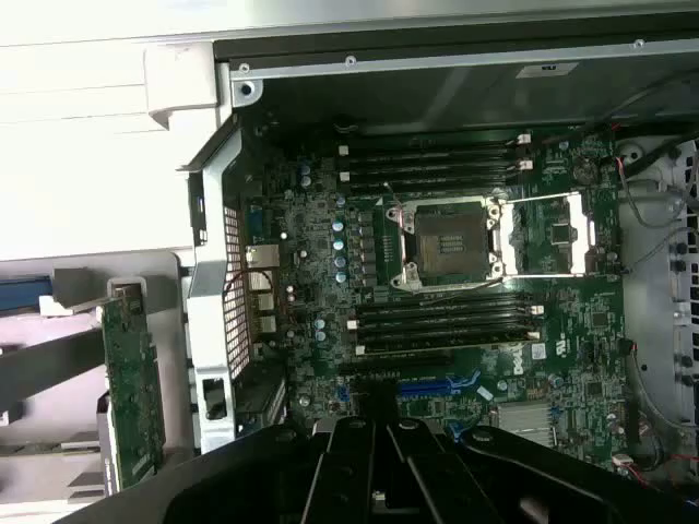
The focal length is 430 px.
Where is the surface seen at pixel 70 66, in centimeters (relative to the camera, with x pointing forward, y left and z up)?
(36.5, 23.9, 17.3)

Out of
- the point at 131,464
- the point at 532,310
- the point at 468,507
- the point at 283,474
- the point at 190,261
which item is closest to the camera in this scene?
the point at 468,507

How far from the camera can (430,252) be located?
35.1cm

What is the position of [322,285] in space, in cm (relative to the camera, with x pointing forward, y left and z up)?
(35.3, 2.1, -1.5)

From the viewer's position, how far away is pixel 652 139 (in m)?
0.372

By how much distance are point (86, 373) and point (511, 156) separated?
0.401 m

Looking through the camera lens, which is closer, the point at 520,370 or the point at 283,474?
the point at 283,474

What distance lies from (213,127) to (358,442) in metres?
0.164

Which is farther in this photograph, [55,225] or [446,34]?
[55,225]

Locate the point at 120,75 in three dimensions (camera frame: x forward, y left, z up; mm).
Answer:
(365, 196, 165)

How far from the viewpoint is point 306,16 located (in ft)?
1.184

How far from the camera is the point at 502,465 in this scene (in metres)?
0.094

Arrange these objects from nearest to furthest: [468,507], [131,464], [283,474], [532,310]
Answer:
[468,507], [283,474], [131,464], [532,310]

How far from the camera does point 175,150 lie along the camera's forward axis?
8.06 inches

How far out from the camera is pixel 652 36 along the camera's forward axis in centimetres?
20.4

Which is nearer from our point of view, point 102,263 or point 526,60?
point 526,60

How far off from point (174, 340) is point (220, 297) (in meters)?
0.195

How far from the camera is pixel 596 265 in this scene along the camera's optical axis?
0.351 m

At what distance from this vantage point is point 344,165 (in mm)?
334

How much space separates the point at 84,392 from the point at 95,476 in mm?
70

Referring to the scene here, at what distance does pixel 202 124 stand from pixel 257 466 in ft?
0.540

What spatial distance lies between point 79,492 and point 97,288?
6.53 inches

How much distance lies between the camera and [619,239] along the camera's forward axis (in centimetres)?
35.4
